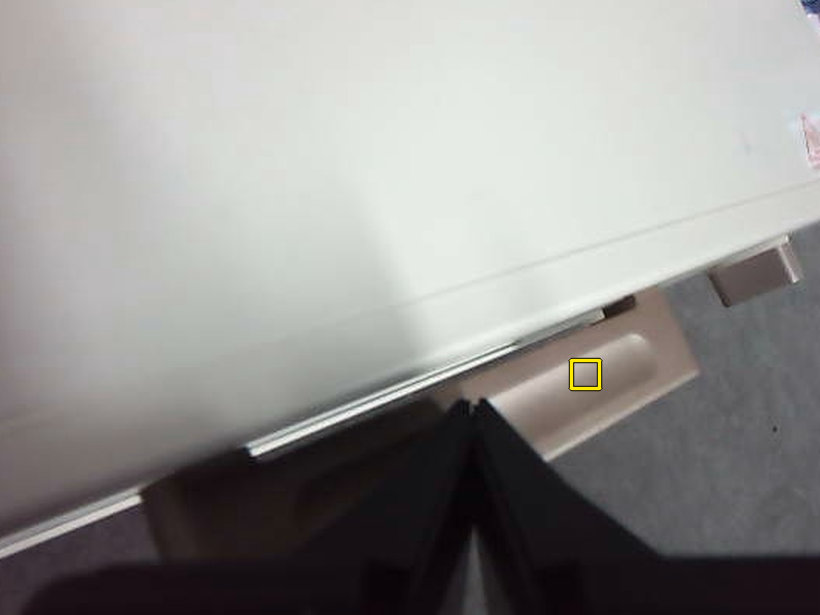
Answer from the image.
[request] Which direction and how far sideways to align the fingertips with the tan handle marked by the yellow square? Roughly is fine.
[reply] 25 millimetres to the right, roughly.
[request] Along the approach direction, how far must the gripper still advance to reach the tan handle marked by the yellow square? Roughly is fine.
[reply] 39 millimetres from the fingertips.
